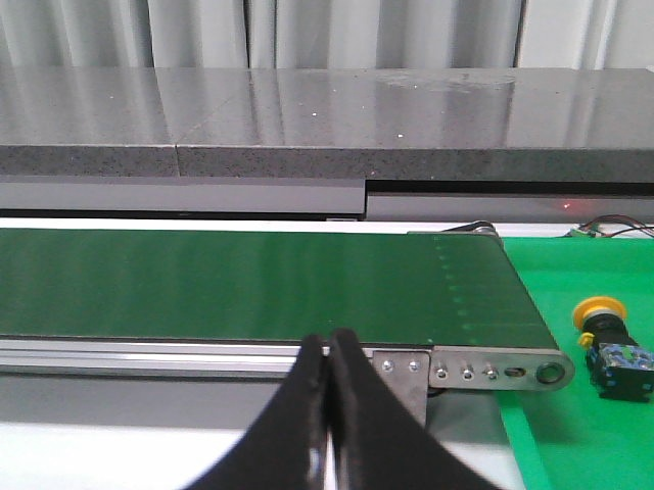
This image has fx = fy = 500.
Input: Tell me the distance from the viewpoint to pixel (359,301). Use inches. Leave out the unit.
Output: 13.2
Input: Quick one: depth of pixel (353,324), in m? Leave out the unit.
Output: 0.312
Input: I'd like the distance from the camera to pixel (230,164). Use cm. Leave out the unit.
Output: 58.7
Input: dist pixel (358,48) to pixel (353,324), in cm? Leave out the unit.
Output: 97.8
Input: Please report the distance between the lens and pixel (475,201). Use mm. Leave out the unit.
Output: 603
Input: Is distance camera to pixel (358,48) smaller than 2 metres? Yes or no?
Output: Yes
